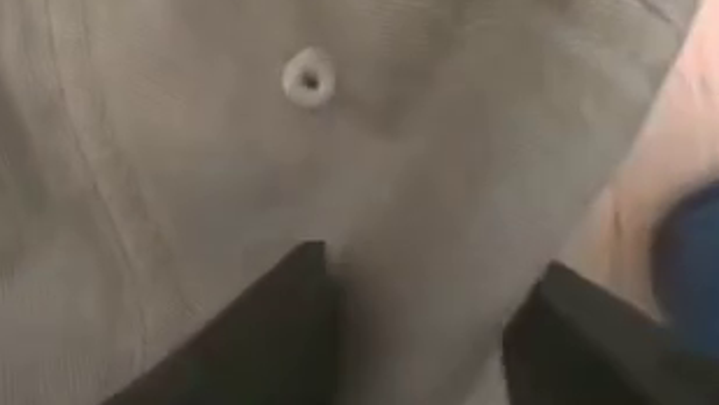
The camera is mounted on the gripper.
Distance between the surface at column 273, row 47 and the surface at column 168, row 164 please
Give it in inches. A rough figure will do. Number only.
1
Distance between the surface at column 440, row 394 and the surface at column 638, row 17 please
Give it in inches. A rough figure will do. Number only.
2
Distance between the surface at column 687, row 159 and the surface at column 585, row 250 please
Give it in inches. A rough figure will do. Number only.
1
